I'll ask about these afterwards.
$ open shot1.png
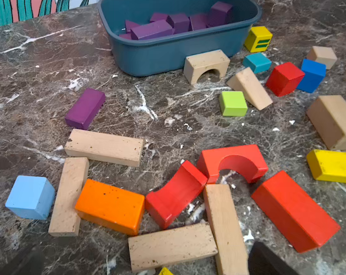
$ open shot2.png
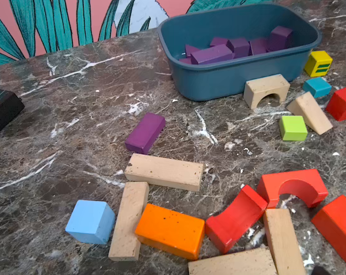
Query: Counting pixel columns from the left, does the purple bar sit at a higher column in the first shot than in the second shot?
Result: No
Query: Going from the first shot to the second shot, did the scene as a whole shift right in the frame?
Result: Yes
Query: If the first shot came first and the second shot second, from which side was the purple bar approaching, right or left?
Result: Left
